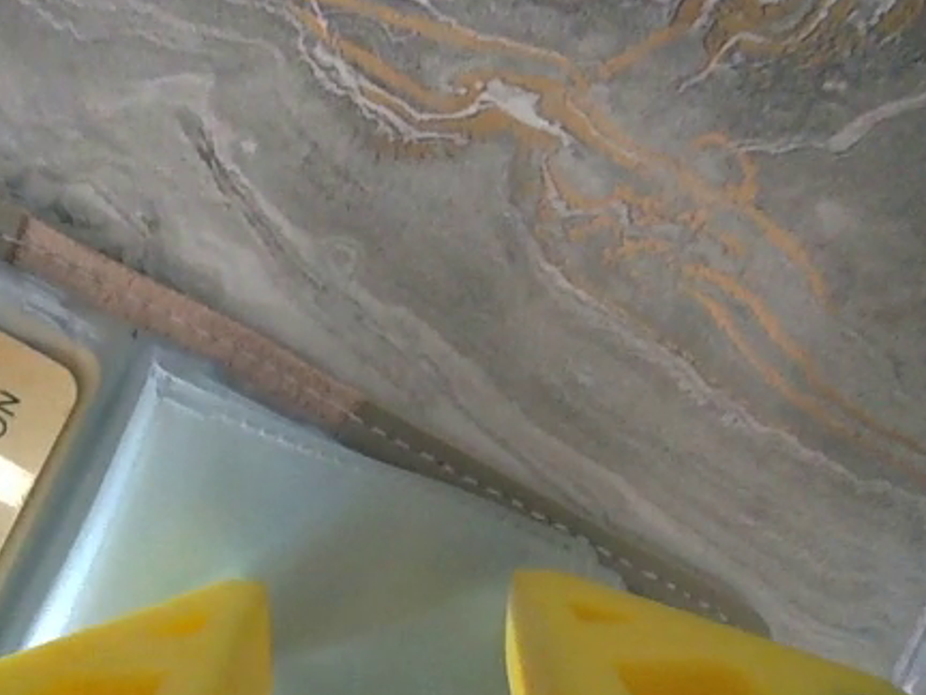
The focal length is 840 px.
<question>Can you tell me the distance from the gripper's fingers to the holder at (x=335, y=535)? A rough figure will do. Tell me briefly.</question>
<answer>Distance from the fingertips to the holder at (x=335, y=535): 1 centimetre.</answer>
